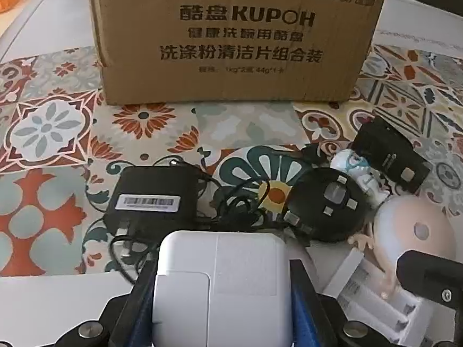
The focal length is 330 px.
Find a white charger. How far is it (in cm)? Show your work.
Position in the image: (221, 295)
Opposite edges: (153, 294), (291, 300)
Span in the image = √((291 - 153)² + (300 - 294)²) = 138 px
True span ≈ 4.1 cm
Depth = focal length × true span / span in the image = 330 × 4.1 / 138 = 9.8 cm
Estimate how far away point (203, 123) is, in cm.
27.3
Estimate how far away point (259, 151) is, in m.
0.259
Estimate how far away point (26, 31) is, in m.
0.385
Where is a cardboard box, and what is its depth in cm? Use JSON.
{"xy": [231, 17], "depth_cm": 21.6}
